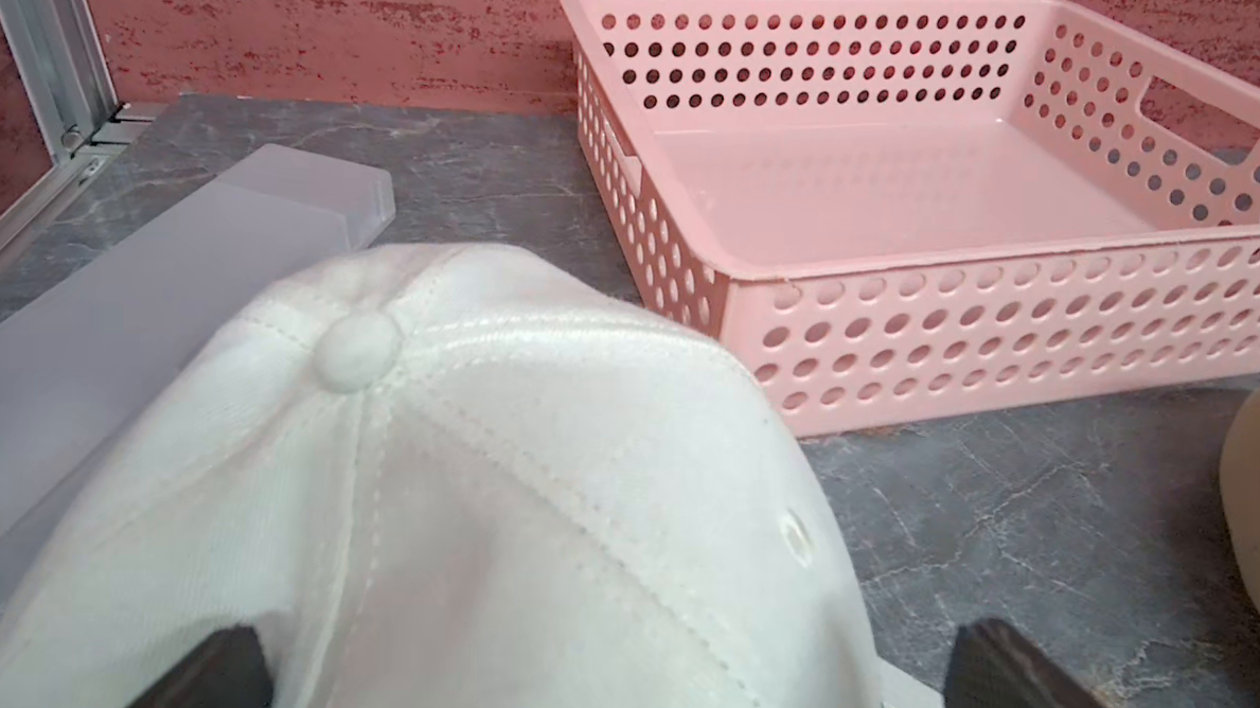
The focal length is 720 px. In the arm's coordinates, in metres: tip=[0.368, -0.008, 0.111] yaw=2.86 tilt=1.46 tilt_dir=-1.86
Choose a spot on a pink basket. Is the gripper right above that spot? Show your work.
Pink basket: pixel (957, 201)
Where the gripper would land: (607, 657)
Gap right in the image ≈ 0.209 m
Gap up in the image ≈ 0.305 m
Image right, in the arm's axes = (cos(yaw), sin(yaw)) = (cos(2.86), sin(2.86)) = (-0.961, 0.278)
Image up, in the arm's axes = (-sin(yaw), cos(yaw)) = (-0.278, -0.961)
Move = gap right × image right + gap up × image up = 0.209 × (-0.961, 0.278) + 0.305 × (-0.278, -0.961) = (-0.286, -0.235) m
Goal = tip + move = (0.368, -0.008) + (-0.286, -0.235) = (0.082, -0.243) m
Length of the move = √((-0.286)² + (-0.235)²) = 0.370 m
Lined up (within 0.02 m)? 0.370 ≥ 0.02, so no
